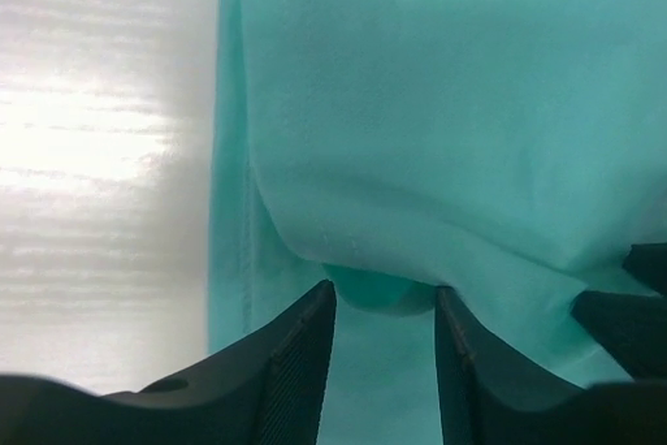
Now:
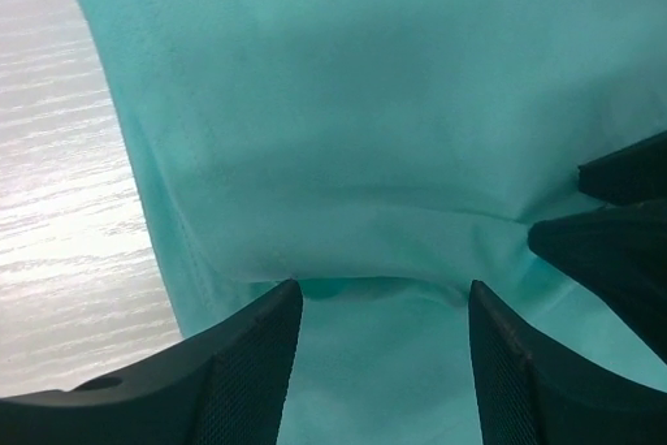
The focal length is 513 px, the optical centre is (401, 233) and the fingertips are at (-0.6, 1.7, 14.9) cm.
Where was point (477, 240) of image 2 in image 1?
[527, 287]
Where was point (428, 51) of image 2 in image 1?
[538, 83]
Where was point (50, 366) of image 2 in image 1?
[58, 293]
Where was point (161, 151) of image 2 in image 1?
[256, 100]
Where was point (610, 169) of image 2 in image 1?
out of view
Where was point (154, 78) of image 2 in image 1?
[279, 23]
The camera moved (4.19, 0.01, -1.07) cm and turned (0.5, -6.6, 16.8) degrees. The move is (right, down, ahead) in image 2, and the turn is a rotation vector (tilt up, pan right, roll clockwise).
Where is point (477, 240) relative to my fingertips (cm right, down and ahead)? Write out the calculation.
Match in image 1: (527, 287)
Lens distortion: small
With the camera's turn undone = (527, 287) rotated by (-0.5, 6.6, -16.8) degrees = (603, 245)
Disparity in x = 603 - 477 = 126 px
Pixels from centre = 603 - 401 = 202 px
Depth = (focal length * move right - pixels from centre * move ahead) / disparity = (513 * 4.19 - 202 * (-1.07)) / 126 = (2149.47 - (-216.14)) / 126 = 2365.61 / 126 = 18.8 cm
Right of the camera = (x - centre x) * depth / focal length = (477 - 401) * 18.8 / 513 = 2.8 cm
Down from the camera = (y - centre y) * depth / focal length = (240 - 233) * 18.8 / 513 = 0.3 cm
Offset = (right, down, depth) - fingertips = (2.8, 0.3, 18.8) - (-0.6, 1.7, 14.9) = (3.4, -1.4, 3.9) cm
Would closing now pinch that exact spot? no
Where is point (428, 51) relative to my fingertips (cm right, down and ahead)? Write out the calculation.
Match in image 1: (538, 83)
Lens distortion: small
With the camera's turn undone = (538, 83) rotated by (-0.5, 6.6, -16.8) degrees = (551, 40)
Disparity in x = 551 - 428 = 123 px
Pixels from centre = 551 - 401 = 150 px
Depth = (focal length * move right - pixels from centre * move ahead) / disparity = (513 * 4.19 - 150 * (-1.07)) / 123 = (2149.47 - (-160.5)) / 123 = 2309.97 / 123 = 18.8 cm
Right of the camera = (x - centre x) * depth / focal length = (428 - 401) * 18.8 / 513 = 1.0 cm
Down from the camera = (y - centre y) * depth / focal length = (51 - 233) * 18.8 / 513 = -6.7 cm
Offset = (right, down, depth) - fingertips = (1.0, -6.7, 18.8) - (-0.6, 1.7, 14.9) = (1.6, -8.4, 3.9) cm
Would closing now pinch that exact spot? no
